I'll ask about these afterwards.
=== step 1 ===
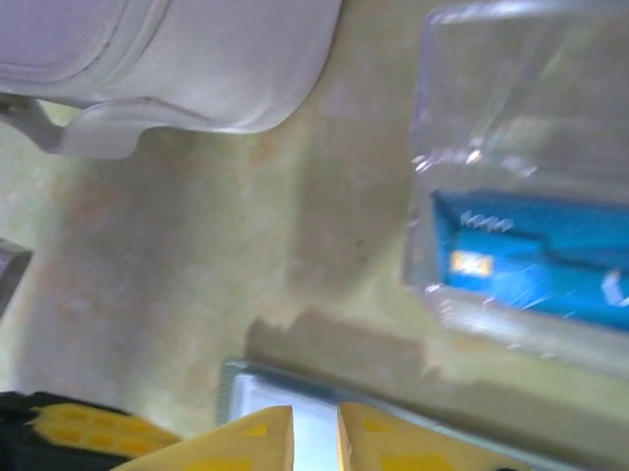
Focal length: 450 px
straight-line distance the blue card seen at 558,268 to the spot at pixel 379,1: 5.1 inches.
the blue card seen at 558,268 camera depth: 4.5 inches.
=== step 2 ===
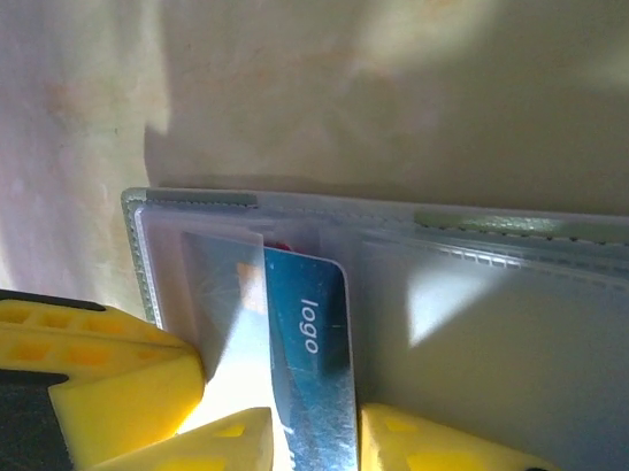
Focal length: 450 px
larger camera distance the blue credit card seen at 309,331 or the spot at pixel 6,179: The spot at pixel 6,179.
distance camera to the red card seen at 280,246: 3.5 inches.
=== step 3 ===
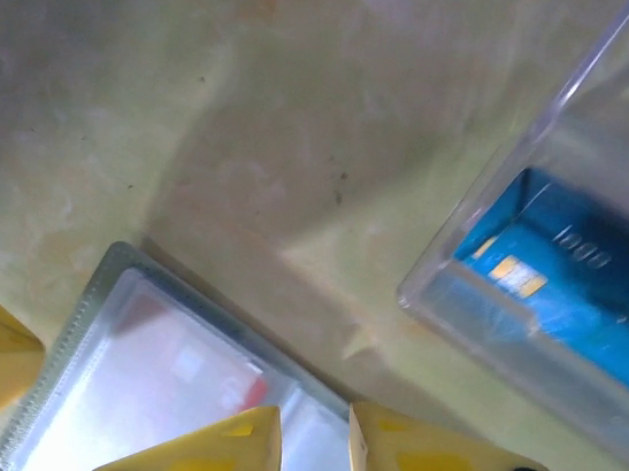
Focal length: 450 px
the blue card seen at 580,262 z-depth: 3.9 inches.
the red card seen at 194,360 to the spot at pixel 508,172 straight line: 4.6 inches.
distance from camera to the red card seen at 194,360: 5.7 inches.
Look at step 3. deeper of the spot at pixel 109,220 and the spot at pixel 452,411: The spot at pixel 109,220.
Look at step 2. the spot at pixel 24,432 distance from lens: 3.5 inches.
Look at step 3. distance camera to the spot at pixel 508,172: 5.5 inches.
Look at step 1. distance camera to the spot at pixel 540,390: 5.7 inches.
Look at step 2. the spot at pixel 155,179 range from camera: 5.3 inches.
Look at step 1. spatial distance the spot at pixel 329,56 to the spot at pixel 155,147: 4.6 inches.
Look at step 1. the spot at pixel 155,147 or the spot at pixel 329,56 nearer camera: The spot at pixel 329,56.
